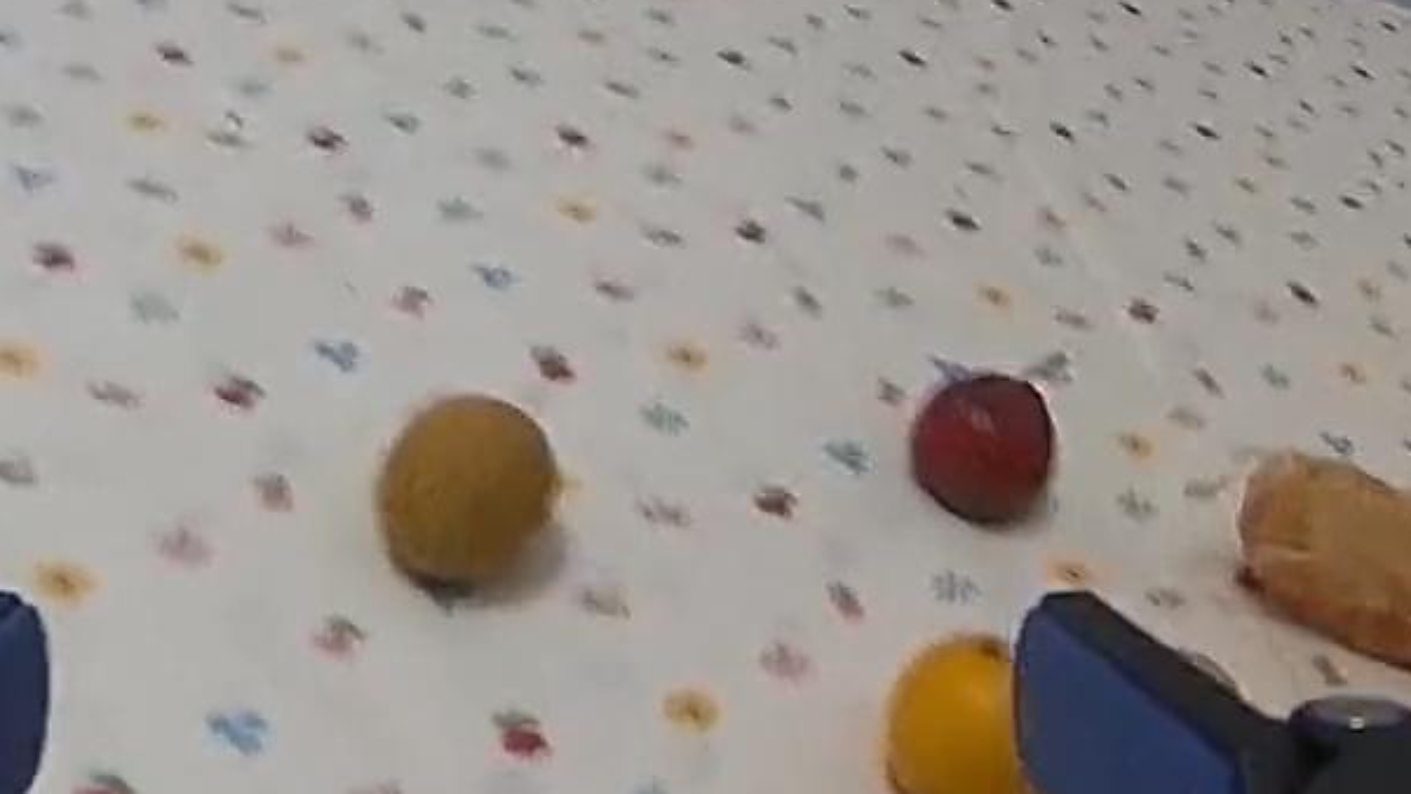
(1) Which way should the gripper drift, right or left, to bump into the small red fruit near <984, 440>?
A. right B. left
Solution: A
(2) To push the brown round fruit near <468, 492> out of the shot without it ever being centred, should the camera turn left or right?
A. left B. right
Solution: B
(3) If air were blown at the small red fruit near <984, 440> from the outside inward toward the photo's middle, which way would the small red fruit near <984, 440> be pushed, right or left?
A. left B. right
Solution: A
